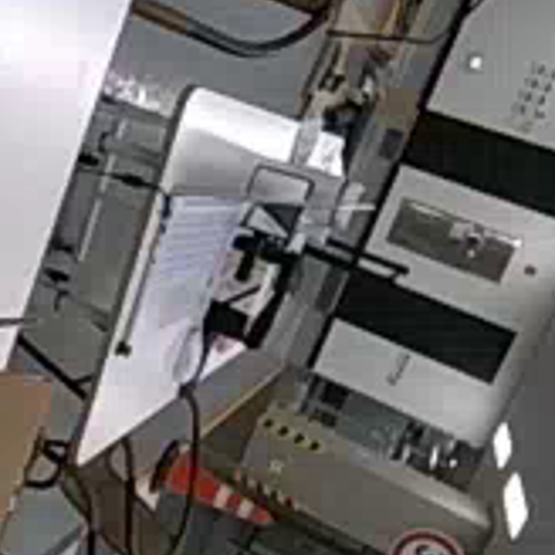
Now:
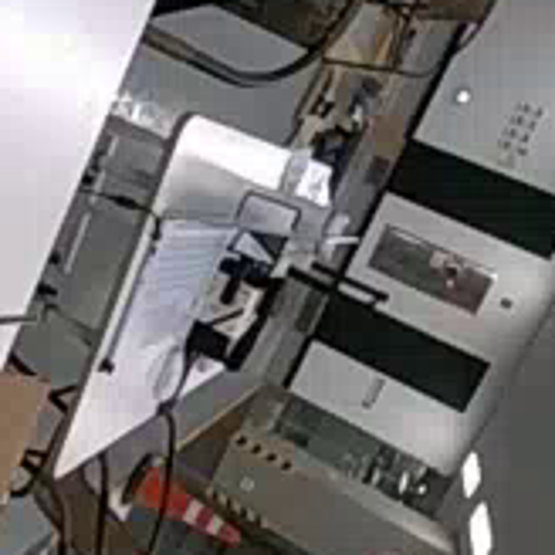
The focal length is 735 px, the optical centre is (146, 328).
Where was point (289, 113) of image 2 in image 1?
[297, 88]
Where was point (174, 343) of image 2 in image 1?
[191, 323]
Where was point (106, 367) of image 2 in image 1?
[123, 350]
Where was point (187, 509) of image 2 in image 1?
[216, 494]
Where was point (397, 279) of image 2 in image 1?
[417, 252]
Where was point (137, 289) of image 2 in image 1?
[149, 268]
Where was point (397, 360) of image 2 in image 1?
[421, 334]
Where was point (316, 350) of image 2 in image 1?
[338, 328]
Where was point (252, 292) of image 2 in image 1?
[267, 267]
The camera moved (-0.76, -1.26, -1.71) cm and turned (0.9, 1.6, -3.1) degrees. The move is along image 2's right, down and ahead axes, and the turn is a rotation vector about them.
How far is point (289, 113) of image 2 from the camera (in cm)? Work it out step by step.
Match in image 1: (297, 88)
Lens distortion: small
Without the rotation = (297, 88) rotated by (-0.9, -1.6, 3.1) degrees = (287, 110)
Shift in y = 110 - 113 = -3 px, too small to triangulate
Depth by eye ≈ 446.5 cm
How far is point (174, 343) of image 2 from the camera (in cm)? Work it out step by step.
Match in image 1: (191, 323)
Lens distortion: small
Without the rotation = (191, 323) rotated by (-0.9, -1.6, 3.1) degrees = (170, 336)
Shift in y = 336 - 343 = -7 px, too small to triangulate
Depth by eye ≈ 138.0 cm
